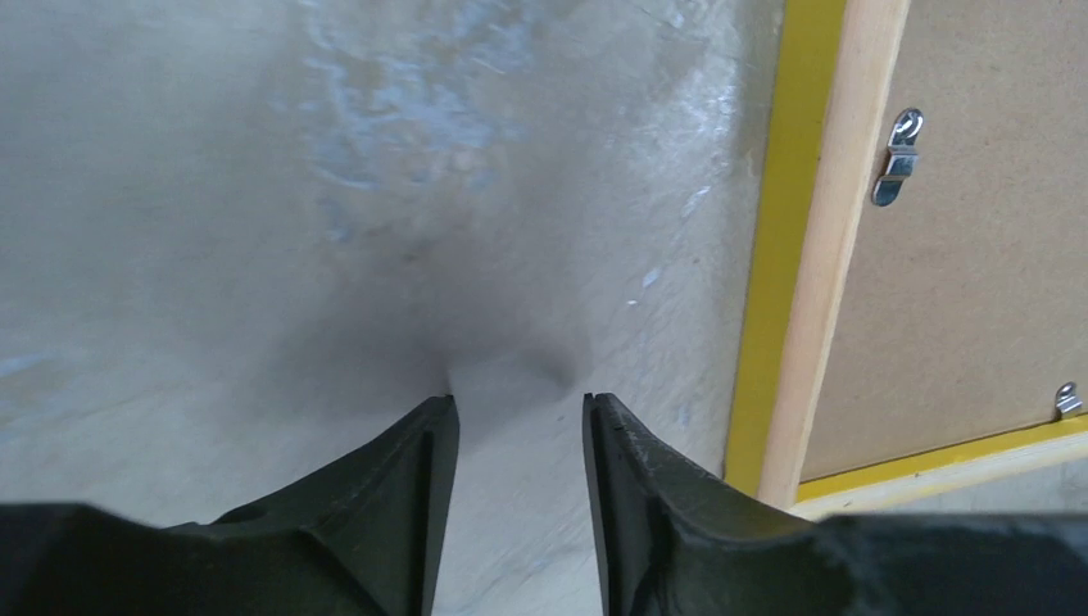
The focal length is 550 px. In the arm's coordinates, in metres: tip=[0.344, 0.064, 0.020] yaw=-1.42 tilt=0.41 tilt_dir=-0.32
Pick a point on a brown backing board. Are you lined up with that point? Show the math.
Brown backing board: pixel (961, 334)
Spot straight below the gripper: (519, 389)
Offset right in the picture ≈ 0.155 m
Offset up in the picture ≈ -0.001 m
Picture right, in the arm's axes = (cos(yaw), sin(yaw)) = (cos(-1.42), sin(-1.42)) = (0.150, -0.989)
Picture up, in the arm's axes = (-sin(yaw), cos(yaw)) = (0.989, 0.150)
Move = offset right × picture right + offset up × picture up = 0.155 × (0.150, -0.989) + (-0.001) × (0.989, 0.150) = (0.022, -0.153) m
New position = tip + move = (0.344, 0.064) + (0.022, -0.153) = (0.366, -0.089) m
Distance to move = √(0.022² + (-0.153)²) = 0.155 m
Lined up (within 0.02 m)? 0.155 ≥ 0.02, so no
